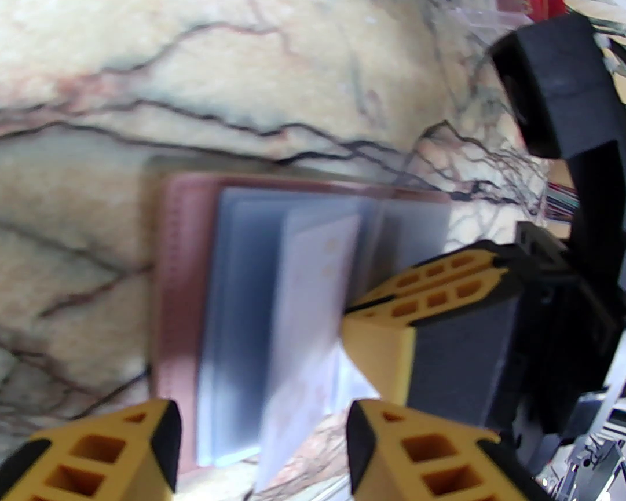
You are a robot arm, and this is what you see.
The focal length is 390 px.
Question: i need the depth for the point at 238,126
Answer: Around 10.1 centimetres.

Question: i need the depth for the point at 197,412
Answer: Around 11.2 centimetres.

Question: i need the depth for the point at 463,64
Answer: Around 20.1 centimetres.

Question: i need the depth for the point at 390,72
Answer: Around 14.7 centimetres.

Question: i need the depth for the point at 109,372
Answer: Around 8.9 centimetres.

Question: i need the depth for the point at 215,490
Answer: Around 13.2 centimetres.

